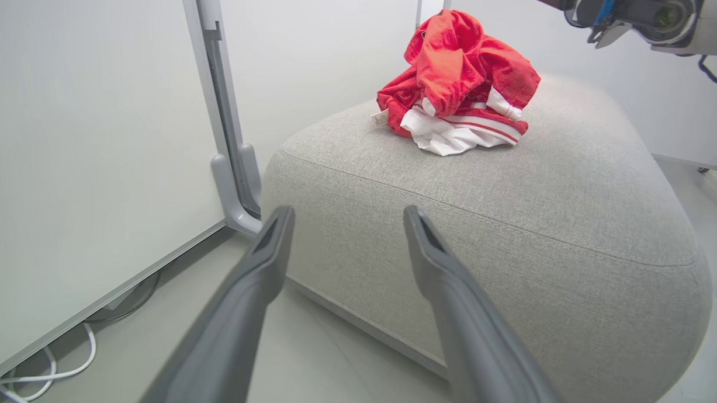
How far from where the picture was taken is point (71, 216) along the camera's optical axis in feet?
1.394

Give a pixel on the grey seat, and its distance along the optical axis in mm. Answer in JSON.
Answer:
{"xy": [510, 197], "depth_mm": 291}

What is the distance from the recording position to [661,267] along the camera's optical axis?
23.1 cm

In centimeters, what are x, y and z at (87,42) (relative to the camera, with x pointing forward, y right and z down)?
(37.9, -38.6, -22.6)

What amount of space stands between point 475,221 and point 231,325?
0.879 feet

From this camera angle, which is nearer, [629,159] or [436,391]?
[629,159]

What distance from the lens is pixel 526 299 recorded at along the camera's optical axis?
10.58 inches

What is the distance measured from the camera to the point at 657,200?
0.279m

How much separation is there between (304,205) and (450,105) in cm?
22.5

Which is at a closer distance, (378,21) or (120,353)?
(120,353)

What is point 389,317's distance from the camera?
387 millimetres

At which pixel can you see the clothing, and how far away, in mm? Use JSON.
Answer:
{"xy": [463, 79], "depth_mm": 332}

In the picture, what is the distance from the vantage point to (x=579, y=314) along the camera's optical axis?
0.249 meters

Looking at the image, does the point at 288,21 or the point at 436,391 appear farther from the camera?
the point at 288,21

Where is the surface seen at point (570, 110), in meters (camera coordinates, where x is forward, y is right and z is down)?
(0.481, 0.369, -0.158)

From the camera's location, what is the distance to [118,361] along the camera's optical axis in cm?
47.9

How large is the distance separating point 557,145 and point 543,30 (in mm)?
957

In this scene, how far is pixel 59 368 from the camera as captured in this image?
0.460 metres

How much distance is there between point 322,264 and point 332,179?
0.132 m
